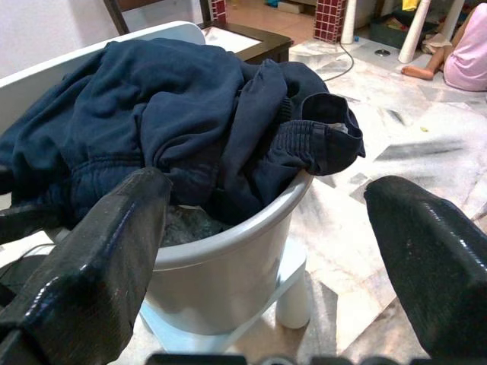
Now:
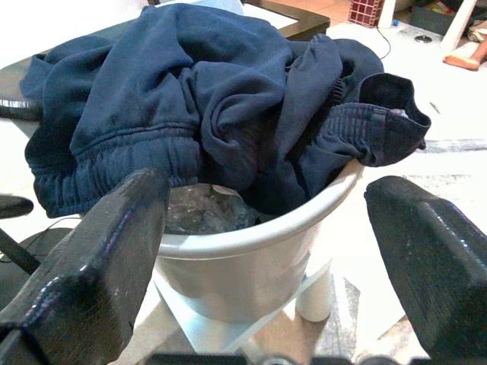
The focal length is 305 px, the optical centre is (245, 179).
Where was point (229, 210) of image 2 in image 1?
[193, 223]
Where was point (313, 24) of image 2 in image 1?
[276, 44]
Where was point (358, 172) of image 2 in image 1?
[307, 181]
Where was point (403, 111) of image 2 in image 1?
[344, 124]
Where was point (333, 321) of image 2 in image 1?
[313, 326]
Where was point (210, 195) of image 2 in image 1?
[175, 211]
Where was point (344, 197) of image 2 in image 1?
[296, 203]
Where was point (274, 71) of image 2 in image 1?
[227, 95]
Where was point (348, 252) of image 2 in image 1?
[323, 258]
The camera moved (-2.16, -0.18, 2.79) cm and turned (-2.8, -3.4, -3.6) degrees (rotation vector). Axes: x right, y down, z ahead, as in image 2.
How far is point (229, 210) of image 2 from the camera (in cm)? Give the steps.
Same point in image 1: (193, 223)
Lens distortion: small
Without the rotation = (193, 223) rotated by (2.8, 3.4, 3.6) degrees = (210, 205)
Disparity in x = 210 − 229 = -19 px
Pixels from centre = 210 − 245 = -35 px
Depth = (focal length × move right − pixels from centre × move ahead) ÷ disparity = (305 × (-2.16) − (-35) × 2.79) ÷ (-19) = (-658.8 − (-97.65)) ÷ (-19) = -561.15 ÷ (-19) = 29.5 cm
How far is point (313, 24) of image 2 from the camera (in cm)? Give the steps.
Same point in image 1: (276, 44)
Lens distortion: small
Without the rotation = (276, 44) rotated by (2.8, 3.4, 3.6) degrees = (305, 27)
Disparity in x = 305 − 313 = -8 px, too small to triangulate
Depth by eye ≈ 89.2 cm
